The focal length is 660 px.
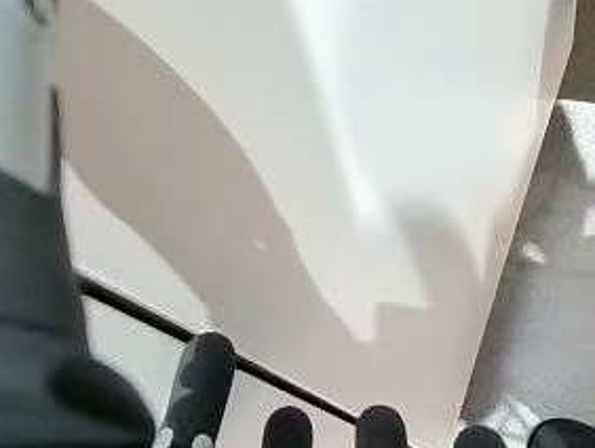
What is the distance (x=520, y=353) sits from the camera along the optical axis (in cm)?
56.6

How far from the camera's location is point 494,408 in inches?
21.78

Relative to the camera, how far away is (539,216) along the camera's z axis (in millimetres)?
610

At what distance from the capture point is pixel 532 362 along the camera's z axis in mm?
561

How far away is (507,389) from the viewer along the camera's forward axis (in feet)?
1.83

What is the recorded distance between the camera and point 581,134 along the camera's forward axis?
633 mm

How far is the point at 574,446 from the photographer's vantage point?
1.723 ft
